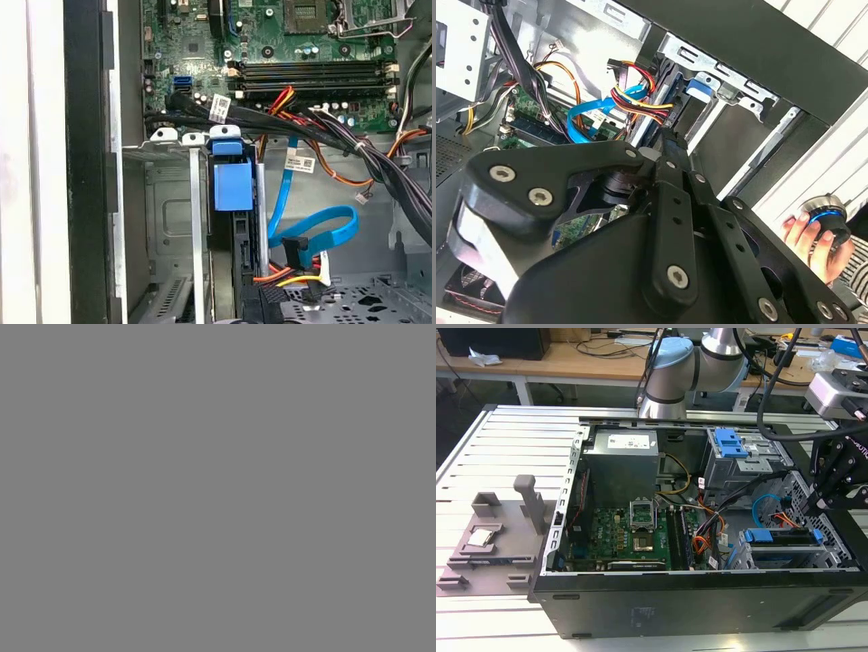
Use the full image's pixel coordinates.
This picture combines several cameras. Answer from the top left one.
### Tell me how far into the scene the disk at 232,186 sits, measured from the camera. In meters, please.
Roughly 0.202 m.

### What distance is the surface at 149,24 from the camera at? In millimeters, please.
Roughly 351 mm.

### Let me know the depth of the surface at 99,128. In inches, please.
Roughly 7.4 in.

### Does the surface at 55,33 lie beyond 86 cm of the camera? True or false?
False.

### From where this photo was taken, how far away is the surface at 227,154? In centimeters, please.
Roughly 19.9 cm.

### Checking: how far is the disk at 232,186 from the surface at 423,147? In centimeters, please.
Roughly 19.1 cm.

